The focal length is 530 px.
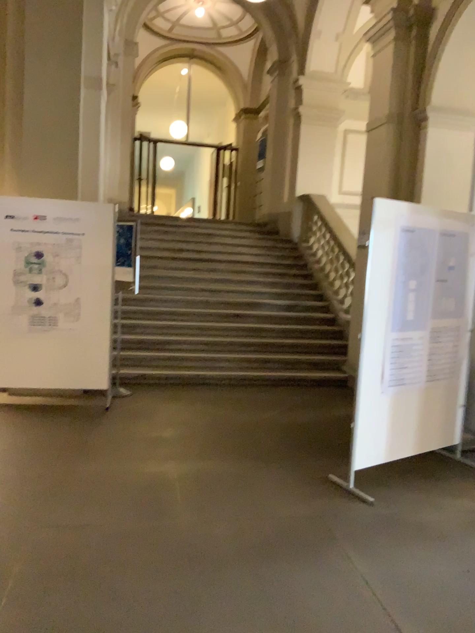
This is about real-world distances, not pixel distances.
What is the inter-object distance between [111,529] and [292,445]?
1835mm

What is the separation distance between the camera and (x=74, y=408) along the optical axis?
4.97 metres

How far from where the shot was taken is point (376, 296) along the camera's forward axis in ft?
11.4

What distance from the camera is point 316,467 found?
387 centimetres

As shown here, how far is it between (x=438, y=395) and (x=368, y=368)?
0.86 meters

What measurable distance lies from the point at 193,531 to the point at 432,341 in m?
2.18

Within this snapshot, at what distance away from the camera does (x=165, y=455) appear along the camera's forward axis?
395 cm

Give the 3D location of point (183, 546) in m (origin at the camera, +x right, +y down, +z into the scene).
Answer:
(-0.28, 1.19, 2.73)

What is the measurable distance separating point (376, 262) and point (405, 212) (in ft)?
1.36

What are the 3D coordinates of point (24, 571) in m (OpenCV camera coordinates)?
(-0.99, 1.19, 2.46)

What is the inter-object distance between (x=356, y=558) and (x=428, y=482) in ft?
4.19

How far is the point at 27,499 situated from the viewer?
3.14 m

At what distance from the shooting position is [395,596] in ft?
8.00

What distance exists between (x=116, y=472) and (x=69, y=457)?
1.44 ft

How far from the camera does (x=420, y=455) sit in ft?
13.8

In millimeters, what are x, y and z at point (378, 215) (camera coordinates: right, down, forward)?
(937, -667, 3553)

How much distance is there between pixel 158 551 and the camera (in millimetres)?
2672

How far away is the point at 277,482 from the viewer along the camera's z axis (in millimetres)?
3576

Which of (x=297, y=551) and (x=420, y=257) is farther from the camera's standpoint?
(x=420, y=257)
